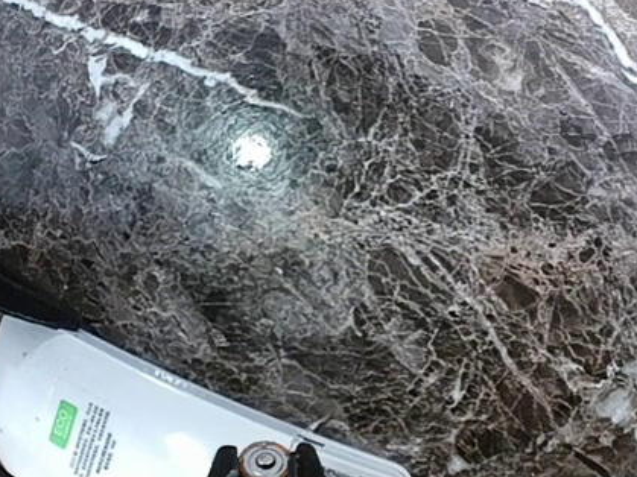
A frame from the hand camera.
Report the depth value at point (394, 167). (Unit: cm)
16.2 centimeters
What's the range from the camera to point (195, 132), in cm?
17.4 centimeters
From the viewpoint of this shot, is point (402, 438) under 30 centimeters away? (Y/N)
Y
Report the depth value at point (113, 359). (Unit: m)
0.140 meters
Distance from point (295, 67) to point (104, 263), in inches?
3.7 inches
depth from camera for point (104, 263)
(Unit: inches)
6.6 inches
